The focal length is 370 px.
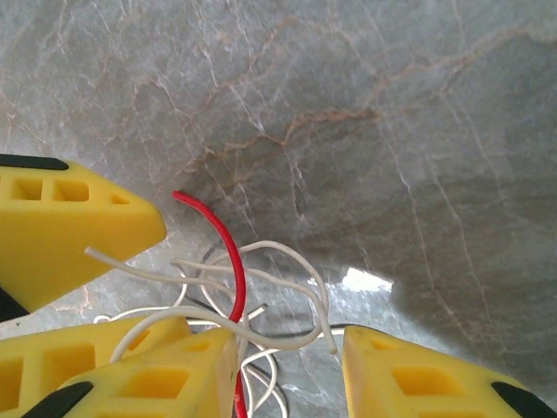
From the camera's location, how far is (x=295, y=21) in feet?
0.318

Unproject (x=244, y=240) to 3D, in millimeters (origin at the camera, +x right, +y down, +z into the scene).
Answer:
(-12, 11, 130)

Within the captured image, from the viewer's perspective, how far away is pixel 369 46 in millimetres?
87

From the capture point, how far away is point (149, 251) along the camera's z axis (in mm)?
169

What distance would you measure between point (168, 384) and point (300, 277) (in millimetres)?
55

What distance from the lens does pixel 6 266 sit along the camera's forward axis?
117mm

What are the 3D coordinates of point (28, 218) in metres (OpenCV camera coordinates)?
(-0.073, 0.003, 0.108)

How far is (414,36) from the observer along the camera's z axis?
0.264ft

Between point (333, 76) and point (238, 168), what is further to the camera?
point (238, 168)

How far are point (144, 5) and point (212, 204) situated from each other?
0.075 metres

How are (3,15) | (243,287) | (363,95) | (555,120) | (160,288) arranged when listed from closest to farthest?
(555,120), (363,95), (243,287), (160,288), (3,15)

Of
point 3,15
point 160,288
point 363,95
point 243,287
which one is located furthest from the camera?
point 3,15

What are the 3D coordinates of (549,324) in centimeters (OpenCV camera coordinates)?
(6.0, 2.6, 7.9)

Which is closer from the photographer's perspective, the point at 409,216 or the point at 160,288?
the point at 409,216

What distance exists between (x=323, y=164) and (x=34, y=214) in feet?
0.280

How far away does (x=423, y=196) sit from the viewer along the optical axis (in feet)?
0.290

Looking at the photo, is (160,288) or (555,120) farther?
(160,288)

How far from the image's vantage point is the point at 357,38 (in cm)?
8.8

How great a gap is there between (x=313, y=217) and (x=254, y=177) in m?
0.024

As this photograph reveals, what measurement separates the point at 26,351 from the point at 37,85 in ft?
0.546

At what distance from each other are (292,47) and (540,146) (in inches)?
2.55

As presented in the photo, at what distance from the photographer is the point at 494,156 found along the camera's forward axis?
7.7cm

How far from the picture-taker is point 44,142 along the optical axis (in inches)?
8.10
